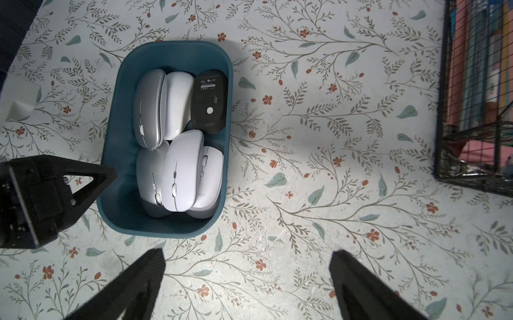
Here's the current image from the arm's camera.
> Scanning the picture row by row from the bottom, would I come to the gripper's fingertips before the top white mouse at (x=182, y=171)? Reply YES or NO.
YES
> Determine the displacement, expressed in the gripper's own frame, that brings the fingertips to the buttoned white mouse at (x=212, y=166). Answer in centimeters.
5.5 cm left, 3.6 cm down, 16.0 cm forward
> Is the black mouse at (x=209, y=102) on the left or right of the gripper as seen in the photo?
left
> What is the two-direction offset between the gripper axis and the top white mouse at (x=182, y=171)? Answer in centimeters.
9.0 cm left, 3.2 cm down
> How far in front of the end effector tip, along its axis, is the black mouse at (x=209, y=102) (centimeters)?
21.0 cm
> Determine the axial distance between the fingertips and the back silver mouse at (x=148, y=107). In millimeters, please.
195 mm
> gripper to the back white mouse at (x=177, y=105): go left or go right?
left
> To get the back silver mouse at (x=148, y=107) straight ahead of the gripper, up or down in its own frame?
up
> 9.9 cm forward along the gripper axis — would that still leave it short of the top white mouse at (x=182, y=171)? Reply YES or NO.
YES
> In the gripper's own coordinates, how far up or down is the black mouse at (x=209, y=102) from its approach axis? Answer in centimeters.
3.7 cm up
